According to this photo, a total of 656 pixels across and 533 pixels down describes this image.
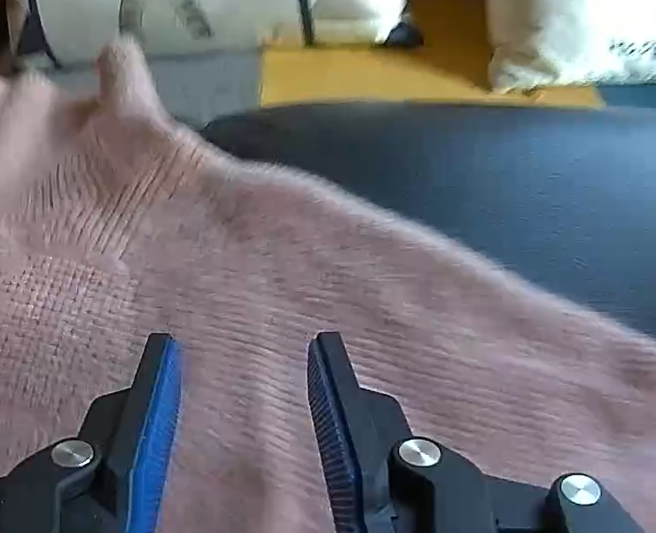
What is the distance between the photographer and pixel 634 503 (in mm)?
124

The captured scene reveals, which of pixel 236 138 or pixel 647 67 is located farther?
pixel 647 67

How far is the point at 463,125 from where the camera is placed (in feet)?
0.762

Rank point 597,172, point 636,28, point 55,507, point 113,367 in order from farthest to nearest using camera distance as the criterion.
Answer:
point 636,28 → point 597,172 → point 113,367 → point 55,507

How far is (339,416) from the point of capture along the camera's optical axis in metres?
0.092

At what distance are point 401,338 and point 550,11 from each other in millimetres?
485

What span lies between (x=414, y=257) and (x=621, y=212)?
10.1 centimetres

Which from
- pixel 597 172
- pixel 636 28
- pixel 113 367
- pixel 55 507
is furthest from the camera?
pixel 636 28

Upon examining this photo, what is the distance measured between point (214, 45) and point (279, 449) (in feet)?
1.792

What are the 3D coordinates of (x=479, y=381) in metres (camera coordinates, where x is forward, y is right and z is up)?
(0.147, 0.043, -0.033)

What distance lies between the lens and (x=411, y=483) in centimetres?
7.5

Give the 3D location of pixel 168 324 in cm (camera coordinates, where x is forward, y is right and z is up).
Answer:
(16.4, -4.9, -1.9)

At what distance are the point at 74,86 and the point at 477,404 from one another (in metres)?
0.614

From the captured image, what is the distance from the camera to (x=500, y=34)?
53.3cm

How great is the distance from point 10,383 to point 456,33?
60.9 centimetres

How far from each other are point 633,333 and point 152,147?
184 mm

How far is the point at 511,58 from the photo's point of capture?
1.735 feet

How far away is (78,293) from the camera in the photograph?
171 millimetres

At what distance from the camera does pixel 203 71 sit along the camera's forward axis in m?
0.581

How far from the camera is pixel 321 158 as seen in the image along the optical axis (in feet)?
0.732

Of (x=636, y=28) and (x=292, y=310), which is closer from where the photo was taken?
(x=292, y=310)

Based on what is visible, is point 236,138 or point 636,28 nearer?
point 236,138

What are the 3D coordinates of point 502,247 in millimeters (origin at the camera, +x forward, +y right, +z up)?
(193, 64, 6)
